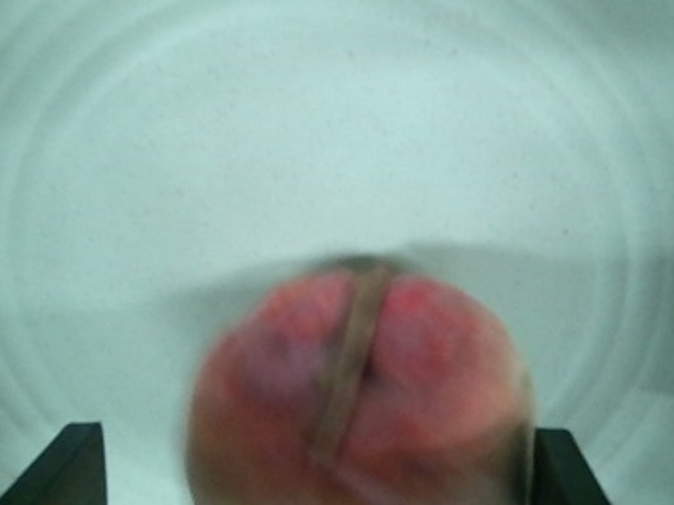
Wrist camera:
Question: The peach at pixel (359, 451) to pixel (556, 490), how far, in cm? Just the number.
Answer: 3.7

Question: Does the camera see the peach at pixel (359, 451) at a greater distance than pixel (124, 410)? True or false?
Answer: false

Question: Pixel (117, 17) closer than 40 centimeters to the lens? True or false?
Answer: true

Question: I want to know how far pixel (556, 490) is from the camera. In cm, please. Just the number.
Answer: 13.0

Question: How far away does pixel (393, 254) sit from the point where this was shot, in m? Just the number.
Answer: 0.187

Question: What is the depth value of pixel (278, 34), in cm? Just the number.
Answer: 16.4

